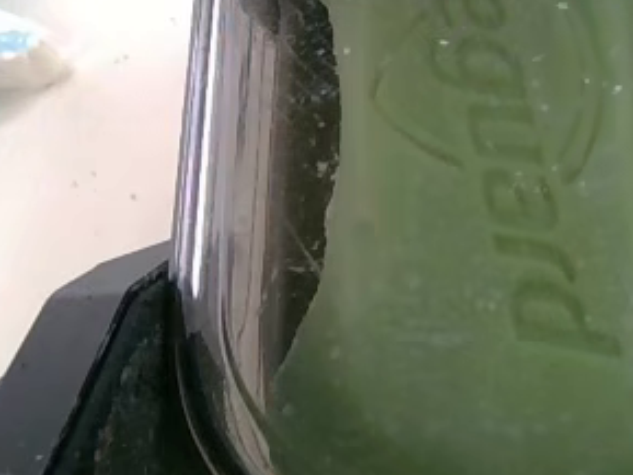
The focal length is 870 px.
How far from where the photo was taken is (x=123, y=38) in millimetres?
296

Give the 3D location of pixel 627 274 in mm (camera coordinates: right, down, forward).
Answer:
(27, 3, 71)

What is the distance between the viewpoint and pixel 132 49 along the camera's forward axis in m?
0.289

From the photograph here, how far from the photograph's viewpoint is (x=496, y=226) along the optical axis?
0.075 metres

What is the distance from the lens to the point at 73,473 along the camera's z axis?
6.7 cm

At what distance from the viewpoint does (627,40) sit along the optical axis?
7.5cm

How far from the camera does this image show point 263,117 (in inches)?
3.36

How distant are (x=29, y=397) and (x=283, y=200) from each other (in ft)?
0.092

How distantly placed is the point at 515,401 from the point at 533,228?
0.015 meters

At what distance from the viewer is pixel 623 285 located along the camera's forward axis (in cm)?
7.1

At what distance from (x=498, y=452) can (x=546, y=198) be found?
0.022m

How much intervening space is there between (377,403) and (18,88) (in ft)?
0.854

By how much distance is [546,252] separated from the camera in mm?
73

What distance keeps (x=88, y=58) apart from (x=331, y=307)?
0.242 m

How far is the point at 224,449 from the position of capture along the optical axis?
81 mm

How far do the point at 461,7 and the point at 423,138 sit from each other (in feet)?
0.045

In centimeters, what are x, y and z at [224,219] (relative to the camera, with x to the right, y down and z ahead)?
(-0.9, -0.2, 8.4)

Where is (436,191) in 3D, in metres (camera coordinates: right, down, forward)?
(0.011, -0.004, 0.077)
